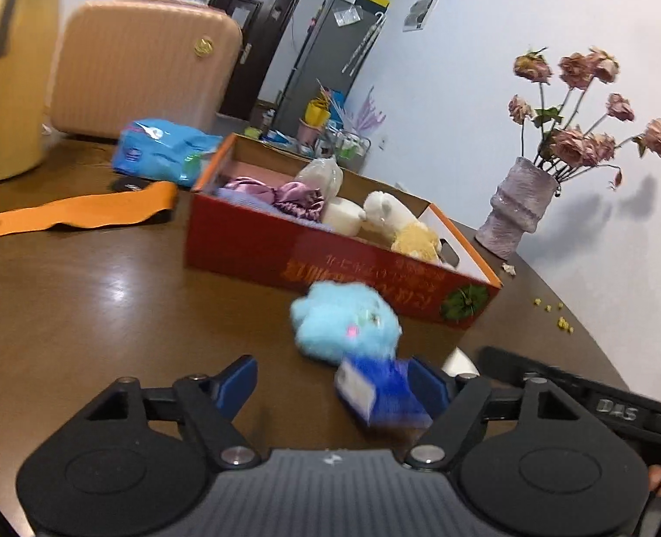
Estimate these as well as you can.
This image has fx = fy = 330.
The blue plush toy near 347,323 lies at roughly 9 inches from the camera.
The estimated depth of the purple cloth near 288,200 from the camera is 14 inches.
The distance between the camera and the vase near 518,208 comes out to 25 inches.
